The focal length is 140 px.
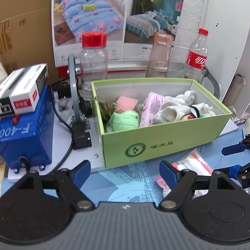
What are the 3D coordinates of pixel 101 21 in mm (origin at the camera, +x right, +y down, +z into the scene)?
(-68, -288, 319)

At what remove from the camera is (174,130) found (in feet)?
0.740

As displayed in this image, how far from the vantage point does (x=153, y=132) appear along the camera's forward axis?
212mm

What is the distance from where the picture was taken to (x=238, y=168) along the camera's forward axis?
6.29 inches

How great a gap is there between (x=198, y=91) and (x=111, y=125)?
25.1 centimetres

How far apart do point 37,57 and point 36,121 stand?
25.3 cm

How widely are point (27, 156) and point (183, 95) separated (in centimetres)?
38.0

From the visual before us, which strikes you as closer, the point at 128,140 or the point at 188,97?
the point at 128,140

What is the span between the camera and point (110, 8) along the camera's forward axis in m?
0.298

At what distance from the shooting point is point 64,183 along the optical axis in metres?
0.076

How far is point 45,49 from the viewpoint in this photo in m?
0.322

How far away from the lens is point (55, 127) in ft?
1.010

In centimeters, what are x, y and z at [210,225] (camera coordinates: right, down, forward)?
(3.4, 4.0, 3.9)

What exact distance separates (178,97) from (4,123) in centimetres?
41.0

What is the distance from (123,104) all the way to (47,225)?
29.5cm

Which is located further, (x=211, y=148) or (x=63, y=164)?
(x=211, y=148)

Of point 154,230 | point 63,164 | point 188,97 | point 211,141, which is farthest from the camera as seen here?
point 188,97

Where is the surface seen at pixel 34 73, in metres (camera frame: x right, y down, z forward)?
(-0.192, -0.109, 0.246)

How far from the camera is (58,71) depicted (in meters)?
0.401

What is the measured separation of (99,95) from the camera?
1.037ft

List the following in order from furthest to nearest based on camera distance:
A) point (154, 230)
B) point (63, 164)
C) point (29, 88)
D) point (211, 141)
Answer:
point (211, 141) → point (63, 164) → point (29, 88) → point (154, 230)

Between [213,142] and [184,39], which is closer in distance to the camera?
[213,142]

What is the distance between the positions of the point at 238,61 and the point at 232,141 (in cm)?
26.2
